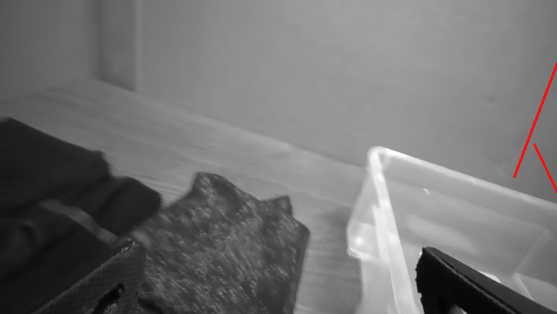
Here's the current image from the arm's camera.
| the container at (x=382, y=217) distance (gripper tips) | 21.0cm. |
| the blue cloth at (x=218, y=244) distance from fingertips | 21.3cm. |
